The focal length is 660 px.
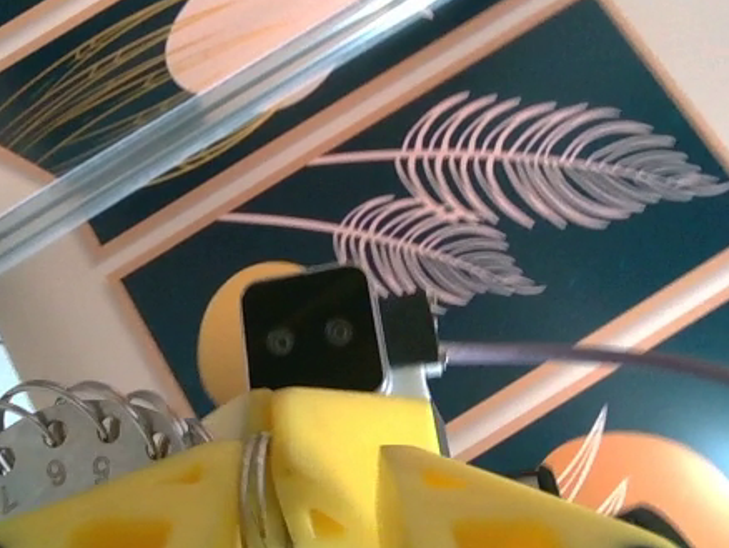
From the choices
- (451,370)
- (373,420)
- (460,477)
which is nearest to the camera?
(460,477)

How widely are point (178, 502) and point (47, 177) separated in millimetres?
671

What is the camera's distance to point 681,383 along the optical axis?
0.694 meters

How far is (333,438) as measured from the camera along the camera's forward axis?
0.107 m

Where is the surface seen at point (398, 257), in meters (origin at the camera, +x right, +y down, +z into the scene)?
(0.035, -0.018, 0.707)

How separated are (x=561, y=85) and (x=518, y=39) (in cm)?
7.0

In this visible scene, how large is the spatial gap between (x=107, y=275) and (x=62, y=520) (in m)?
0.683

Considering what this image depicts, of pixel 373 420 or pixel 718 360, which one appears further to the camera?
pixel 718 360

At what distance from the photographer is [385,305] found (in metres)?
0.210

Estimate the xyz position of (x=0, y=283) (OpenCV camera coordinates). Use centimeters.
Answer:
(-40.6, 1.2, 70.0)

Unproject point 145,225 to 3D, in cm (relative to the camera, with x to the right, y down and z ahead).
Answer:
(-24.3, -5.3, 70.9)

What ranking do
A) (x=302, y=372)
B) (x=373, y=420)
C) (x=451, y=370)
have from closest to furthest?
1. (x=373, y=420)
2. (x=302, y=372)
3. (x=451, y=370)

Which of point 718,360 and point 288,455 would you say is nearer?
point 288,455

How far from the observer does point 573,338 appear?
2.292 ft

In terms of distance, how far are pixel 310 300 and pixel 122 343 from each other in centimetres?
55.2

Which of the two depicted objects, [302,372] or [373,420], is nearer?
[373,420]

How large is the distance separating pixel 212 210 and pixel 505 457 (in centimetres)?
39.9

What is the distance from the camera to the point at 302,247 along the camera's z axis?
27.88 inches

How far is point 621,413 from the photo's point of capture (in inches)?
27.22

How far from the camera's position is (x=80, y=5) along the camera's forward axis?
1.490 ft

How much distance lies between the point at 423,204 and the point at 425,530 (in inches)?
25.70

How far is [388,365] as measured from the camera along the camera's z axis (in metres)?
0.203

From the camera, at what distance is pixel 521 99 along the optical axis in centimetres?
72.3
